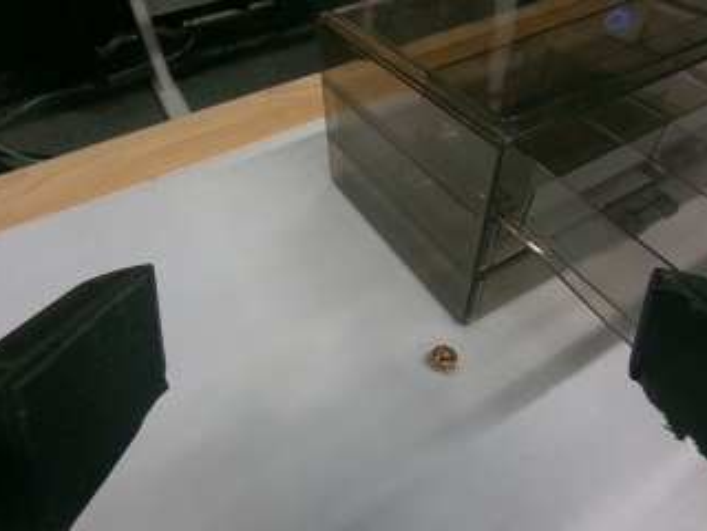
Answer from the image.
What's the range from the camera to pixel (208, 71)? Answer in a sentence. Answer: From the lens, pixel (208, 71) is about 67.6 inches away.
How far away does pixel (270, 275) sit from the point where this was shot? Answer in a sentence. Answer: Pixel (270, 275) lies at roughly 10.3 inches from the camera.
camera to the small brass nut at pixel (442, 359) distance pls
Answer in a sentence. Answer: Measured from the camera, the small brass nut at pixel (442, 359) is 8.5 inches away.
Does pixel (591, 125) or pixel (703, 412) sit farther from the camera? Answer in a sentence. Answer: Between pixel (591, 125) and pixel (703, 412), the greater distance from the camera belongs to pixel (591, 125).
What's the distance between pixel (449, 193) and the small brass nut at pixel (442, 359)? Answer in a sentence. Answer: The Euclidean distance from pixel (449, 193) to the small brass nut at pixel (442, 359) measures 3.0 inches.
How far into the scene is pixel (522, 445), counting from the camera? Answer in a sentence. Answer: Measured from the camera, pixel (522, 445) is 7.7 inches away.
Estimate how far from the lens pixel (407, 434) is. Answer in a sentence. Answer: From where the picture was taken, pixel (407, 434) is about 7.9 inches away.
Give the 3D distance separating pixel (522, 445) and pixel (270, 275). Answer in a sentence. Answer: The estimated distance from pixel (270, 275) to pixel (522, 445) is 5.8 inches.
